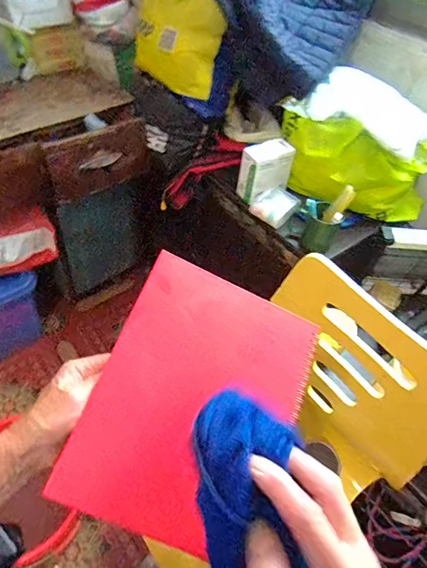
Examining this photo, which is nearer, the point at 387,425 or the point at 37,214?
the point at 387,425

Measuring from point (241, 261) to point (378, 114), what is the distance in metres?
0.53

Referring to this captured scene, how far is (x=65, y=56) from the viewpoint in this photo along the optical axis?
4.178ft

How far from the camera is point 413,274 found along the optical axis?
116.8 centimetres

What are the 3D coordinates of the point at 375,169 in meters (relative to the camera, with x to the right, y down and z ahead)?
(0.390, -0.278, 0.957)

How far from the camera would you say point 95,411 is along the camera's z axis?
0.38 metres

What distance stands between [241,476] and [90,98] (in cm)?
129.4

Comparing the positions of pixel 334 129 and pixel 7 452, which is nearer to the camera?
pixel 7 452

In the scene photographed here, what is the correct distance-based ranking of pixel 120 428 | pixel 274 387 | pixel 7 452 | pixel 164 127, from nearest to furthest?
pixel 7 452, pixel 120 428, pixel 274 387, pixel 164 127

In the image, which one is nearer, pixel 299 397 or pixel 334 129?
pixel 299 397

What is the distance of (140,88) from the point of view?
3.883ft

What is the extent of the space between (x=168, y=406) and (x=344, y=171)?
80.1 cm

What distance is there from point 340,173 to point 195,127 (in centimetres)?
46.7

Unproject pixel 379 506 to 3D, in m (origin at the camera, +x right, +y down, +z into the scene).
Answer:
(0.420, 0.562, 1.074)

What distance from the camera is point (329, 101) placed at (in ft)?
3.32

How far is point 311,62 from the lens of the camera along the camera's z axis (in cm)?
98.0

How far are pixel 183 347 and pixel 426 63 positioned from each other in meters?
1.12

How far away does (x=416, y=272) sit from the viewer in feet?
3.79

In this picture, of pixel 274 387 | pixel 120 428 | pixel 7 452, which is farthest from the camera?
pixel 274 387

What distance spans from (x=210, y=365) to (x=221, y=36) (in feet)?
3.17

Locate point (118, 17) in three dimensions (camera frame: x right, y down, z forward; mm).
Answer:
(-309, -871, 1232)

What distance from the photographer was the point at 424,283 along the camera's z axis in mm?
1171

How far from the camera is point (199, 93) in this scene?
1130 mm
